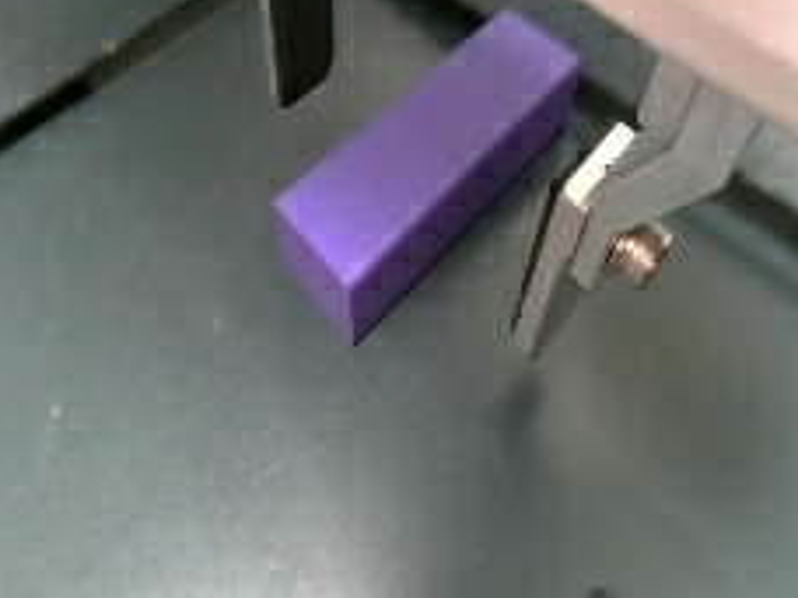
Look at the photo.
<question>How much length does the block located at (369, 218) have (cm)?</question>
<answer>About 10.3 cm, I think.</answer>
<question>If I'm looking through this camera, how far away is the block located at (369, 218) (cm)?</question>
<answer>Depth: 14.5 cm.</answer>
